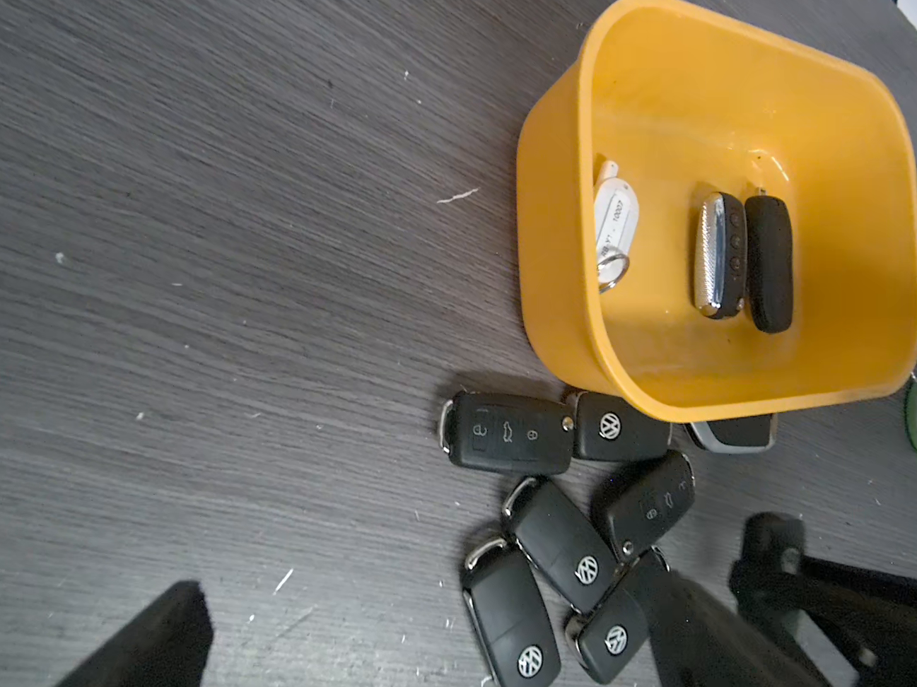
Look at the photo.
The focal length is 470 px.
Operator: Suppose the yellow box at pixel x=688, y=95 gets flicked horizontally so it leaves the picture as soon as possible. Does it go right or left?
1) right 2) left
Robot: 1)
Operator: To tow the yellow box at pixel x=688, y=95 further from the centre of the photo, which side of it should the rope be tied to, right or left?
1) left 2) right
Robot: 2)
